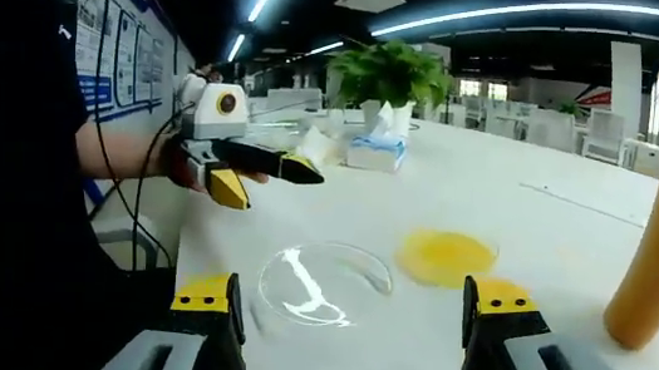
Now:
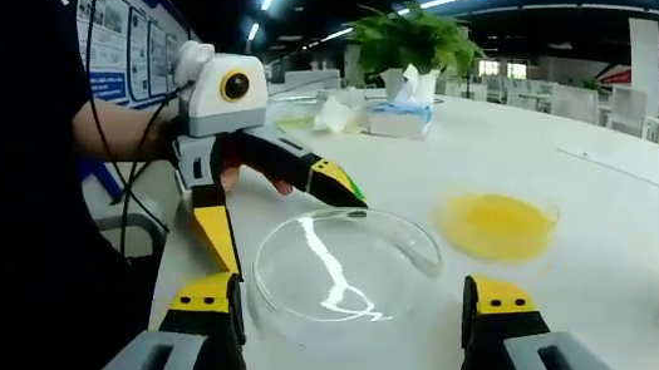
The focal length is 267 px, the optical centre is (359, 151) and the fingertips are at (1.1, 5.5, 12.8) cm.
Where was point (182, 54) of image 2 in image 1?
[187, 83]
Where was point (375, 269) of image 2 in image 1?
[344, 290]
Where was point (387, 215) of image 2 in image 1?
[354, 249]
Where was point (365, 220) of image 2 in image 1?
[337, 252]
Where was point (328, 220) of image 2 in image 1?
[308, 249]
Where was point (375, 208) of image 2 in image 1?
[345, 242]
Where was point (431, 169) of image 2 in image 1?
[397, 205]
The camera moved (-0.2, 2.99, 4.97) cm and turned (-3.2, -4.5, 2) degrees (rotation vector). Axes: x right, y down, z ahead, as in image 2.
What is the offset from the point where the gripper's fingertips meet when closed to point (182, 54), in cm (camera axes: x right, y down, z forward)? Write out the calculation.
Same point in image 1: (187, 83)
Lens distortion: too large to triangulate
Depth by eye ≈ 17.7 cm
Right of the camera ≈ -14.8 cm
Down from the camera ≈ -8.1 cm
From the fingertips = (right, down, depth) - fingertips = (-14.8, -8.1, 17.7) - (1.1, 5.5, 12.8) = (-15.9, -13.6, 4.9) cm
Would closing now pinch that exact spot? no
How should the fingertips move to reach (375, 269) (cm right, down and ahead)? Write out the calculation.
Same point in image 1: (344, 290)
Lens distortion: too large to triangulate
Depth by eye ≈ 14.7 cm
Right of the camera ≈ 1.0 cm
Down from the camera ≈ 7.0 cm
From the fingertips = (right, down, depth) - fingertips = (1.0, 7.0, 14.7) - (1.1, 5.5, 12.8) = (-0.1, 1.5, 1.9) cm
Would closing now pinch that exact spot? no
